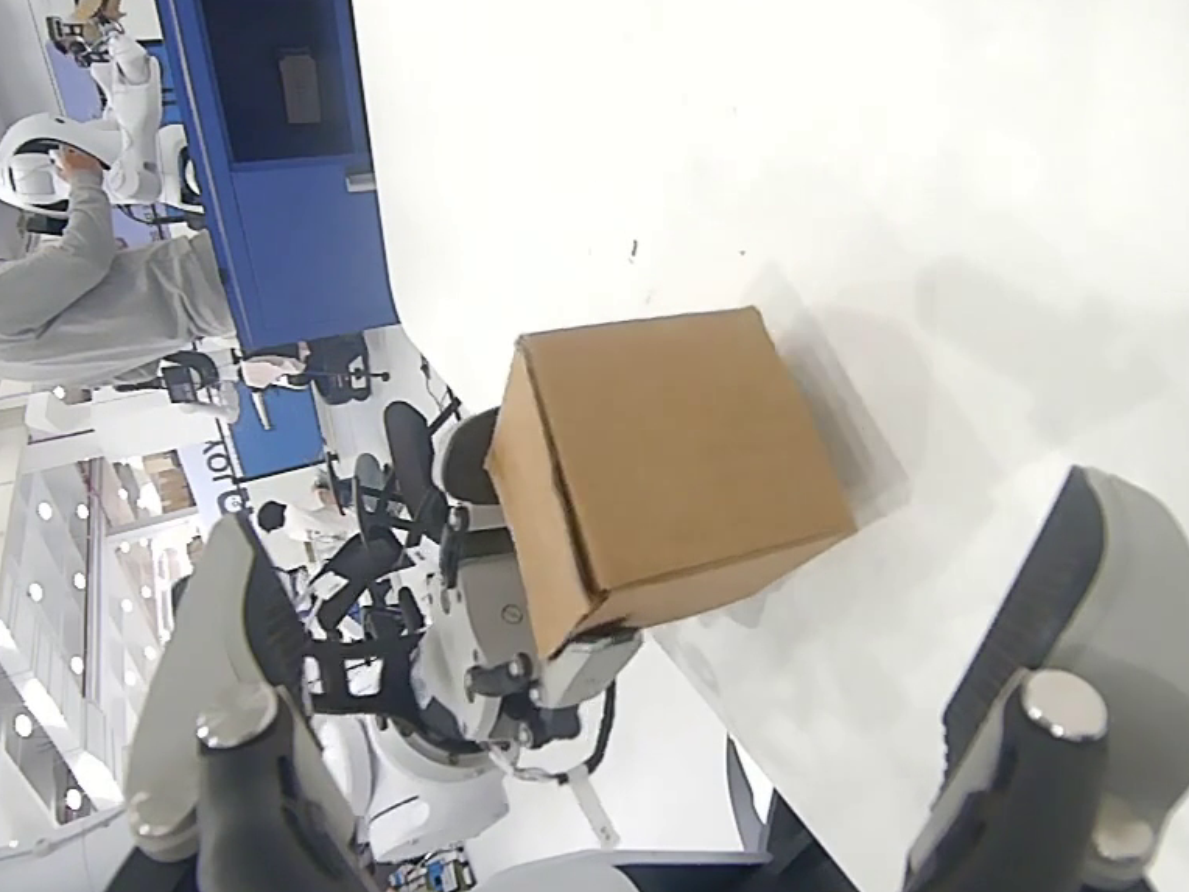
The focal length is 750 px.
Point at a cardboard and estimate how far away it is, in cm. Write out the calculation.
Location: (660, 467)
Opposite edges: (502, 505), (811, 419)
Span in the image = √((811 - 502)² + (505 - 419)²) = 321 px
Actual span ≈ 10.1 cm
Depth = focal length × actual span / span in the image = 750 × 10.1 / 321 = 23.6 cm
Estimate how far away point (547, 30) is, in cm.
35.0
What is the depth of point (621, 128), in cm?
31.6
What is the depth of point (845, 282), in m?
0.233
